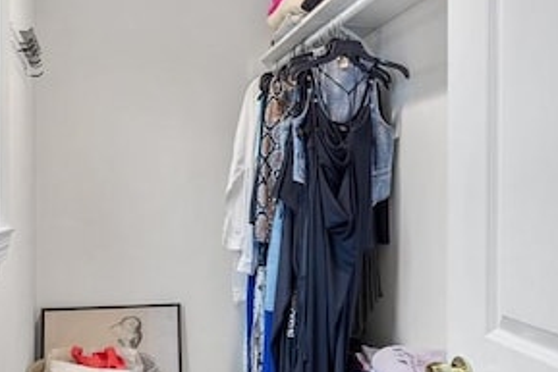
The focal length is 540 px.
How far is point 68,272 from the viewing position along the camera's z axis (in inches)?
94.8

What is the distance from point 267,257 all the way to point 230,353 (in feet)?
2.67

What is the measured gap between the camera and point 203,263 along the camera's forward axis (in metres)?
2.62

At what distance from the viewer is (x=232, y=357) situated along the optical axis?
263 centimetres

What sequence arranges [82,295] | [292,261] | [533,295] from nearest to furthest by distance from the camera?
[533,295], [292,261], [82,295]

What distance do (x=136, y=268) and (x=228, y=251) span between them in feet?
1.51

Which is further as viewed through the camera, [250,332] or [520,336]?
[250,332]

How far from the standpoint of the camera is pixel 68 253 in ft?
7.91

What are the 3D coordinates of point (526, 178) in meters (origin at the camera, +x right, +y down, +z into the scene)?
(0.36, -0.01, 0.87)

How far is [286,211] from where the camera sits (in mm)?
1890

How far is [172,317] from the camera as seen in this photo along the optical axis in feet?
8.27

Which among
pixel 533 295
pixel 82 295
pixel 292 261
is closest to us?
pixel 533 295

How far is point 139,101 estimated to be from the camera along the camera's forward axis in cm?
254

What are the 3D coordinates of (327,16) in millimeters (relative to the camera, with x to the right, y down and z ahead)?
(158, -603, 2018)

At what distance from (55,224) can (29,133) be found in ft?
1.57

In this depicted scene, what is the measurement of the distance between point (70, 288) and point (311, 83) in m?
1.44

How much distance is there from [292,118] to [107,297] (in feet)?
4.11

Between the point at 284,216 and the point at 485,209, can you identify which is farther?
the point at 284,216

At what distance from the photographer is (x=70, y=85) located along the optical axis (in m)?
2.43

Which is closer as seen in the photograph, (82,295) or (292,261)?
(292,261)

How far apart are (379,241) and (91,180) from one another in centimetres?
134

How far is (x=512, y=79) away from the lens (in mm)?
904

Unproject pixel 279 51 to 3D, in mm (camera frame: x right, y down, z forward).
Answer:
(-16, -594, 2462)
